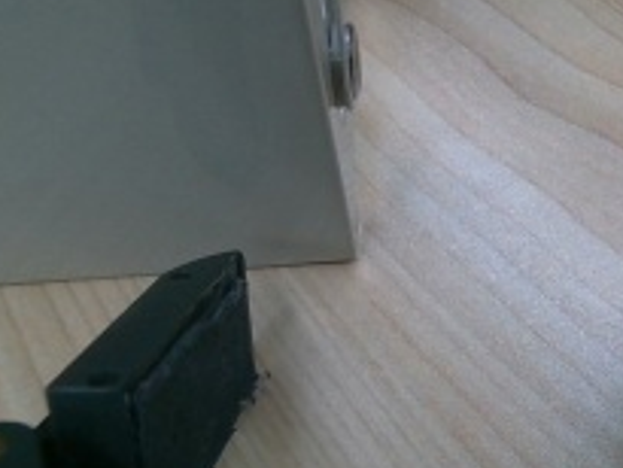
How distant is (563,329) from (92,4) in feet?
0.26

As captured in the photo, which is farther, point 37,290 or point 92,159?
point 37,290

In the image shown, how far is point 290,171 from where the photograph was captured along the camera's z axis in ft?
0.29

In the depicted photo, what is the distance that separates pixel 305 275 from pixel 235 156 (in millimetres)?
35

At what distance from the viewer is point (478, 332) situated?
0.342ft

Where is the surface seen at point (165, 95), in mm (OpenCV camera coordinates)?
(-16, -16, 79)

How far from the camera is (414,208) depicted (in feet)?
0.39

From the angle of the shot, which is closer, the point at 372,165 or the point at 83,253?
the point at 83,253

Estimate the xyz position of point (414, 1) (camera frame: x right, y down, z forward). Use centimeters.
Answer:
(2.3, -5.2, 14.5)

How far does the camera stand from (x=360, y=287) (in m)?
0.11

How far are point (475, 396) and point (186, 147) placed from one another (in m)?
0.06

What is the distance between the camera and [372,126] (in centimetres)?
12.9

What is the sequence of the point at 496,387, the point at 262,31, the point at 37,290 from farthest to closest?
the point at 37,290
the point at 496,387
the point at 262,31

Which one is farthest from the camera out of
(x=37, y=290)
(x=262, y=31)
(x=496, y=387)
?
(x=37, y=290)

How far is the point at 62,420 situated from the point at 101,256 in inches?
1.58

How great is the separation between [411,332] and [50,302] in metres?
0.06

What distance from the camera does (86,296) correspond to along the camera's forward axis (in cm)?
10.8

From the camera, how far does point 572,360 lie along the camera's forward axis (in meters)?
0.10

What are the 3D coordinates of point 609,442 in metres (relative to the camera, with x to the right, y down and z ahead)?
(0.044, 0.031, 0.092)

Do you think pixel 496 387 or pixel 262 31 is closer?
pixel 262 31

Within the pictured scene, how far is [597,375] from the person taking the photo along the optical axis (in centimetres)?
9.7

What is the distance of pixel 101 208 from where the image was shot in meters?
0.09

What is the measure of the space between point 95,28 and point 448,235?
6.5 cm
